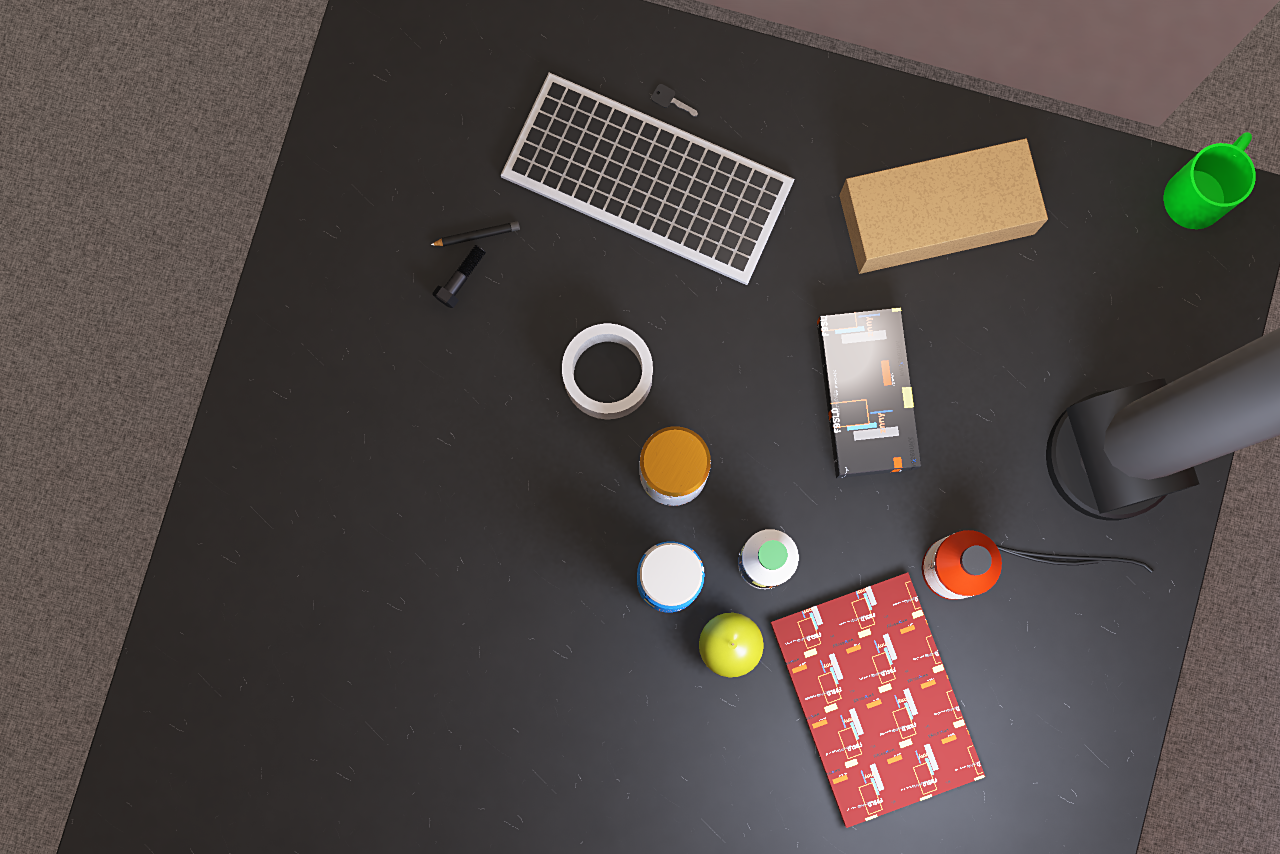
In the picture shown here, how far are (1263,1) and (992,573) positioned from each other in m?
1.03

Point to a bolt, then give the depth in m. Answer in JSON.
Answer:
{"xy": [458, 278], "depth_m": 2.055}

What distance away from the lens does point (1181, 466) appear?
179.5 centimetres

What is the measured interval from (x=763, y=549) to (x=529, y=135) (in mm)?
543

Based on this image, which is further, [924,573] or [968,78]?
[968,78]

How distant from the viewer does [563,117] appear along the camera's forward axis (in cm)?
208.3

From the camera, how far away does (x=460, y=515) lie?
6.695 feet

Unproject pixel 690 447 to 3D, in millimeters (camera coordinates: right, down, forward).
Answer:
(53, 21, 1940)

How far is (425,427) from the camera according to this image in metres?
2.05

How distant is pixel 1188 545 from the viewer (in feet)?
6.69

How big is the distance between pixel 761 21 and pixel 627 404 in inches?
49.28

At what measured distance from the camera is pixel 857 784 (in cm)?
198.8

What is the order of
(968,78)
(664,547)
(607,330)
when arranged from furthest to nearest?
(968,78) > (607,330) > (664,547)

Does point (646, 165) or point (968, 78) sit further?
point (968, 78)

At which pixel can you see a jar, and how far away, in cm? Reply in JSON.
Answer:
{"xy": [670, 576], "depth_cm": 189.3}

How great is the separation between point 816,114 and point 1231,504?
122.8 cm

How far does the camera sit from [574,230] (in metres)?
2.08

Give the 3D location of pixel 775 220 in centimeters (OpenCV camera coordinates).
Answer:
(15.1, -23.0, 207.3)

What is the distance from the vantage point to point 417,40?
2.11m
